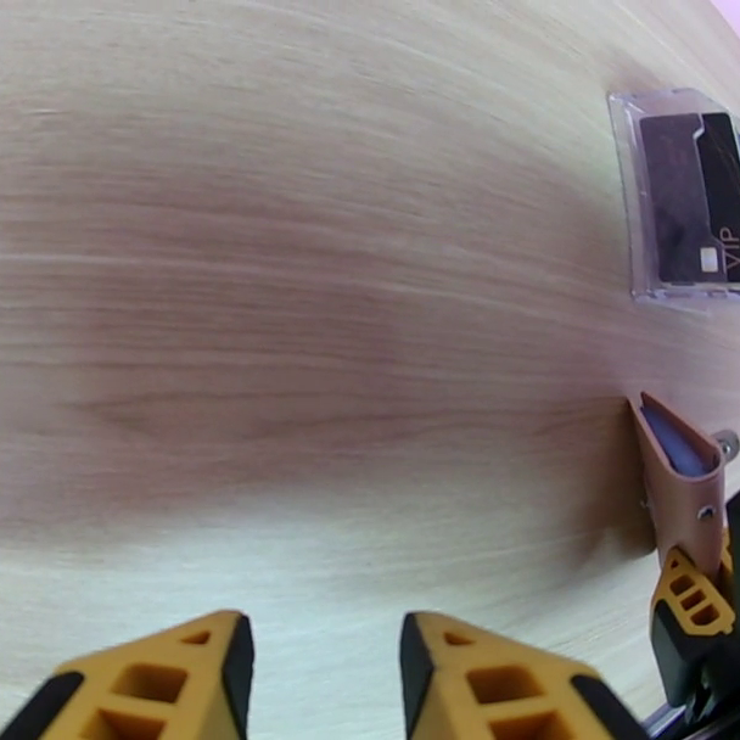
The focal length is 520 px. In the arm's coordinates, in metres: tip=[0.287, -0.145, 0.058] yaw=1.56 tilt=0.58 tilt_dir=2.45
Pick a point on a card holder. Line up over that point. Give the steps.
Card holder: pixel (680, 487)
Spot straight below the gripper: (253, 545)
Gap right in the picture ≈ 0.138 m
Gap up in the picture ≈ 0.008 m
Picture right, in the arm's axes = (cos(yaw), sin(yaw)) = (cos(1.56), sin(1.56)) = (0.011, 1.000)
Picture up, in the arm's axes = (-sin(yaw), cos(yaw)) = (-1.000, 0.011)
Move = gap right · picture right + gap up · picture up = 0.138 · (0.011, 1.000) + 0.008 · (-1.000, 0.011) = (-0.006, 0.138) m
Target = tip + move = (0.287, -0.145) + (-0.006, 0.138) = (0.281, -0.007) m
Distance to move = √((-0.006)² + 0.138²) = 0.138 m
Already lined up (within 0.02 m)? 0.138 ≥ 0.02, so no
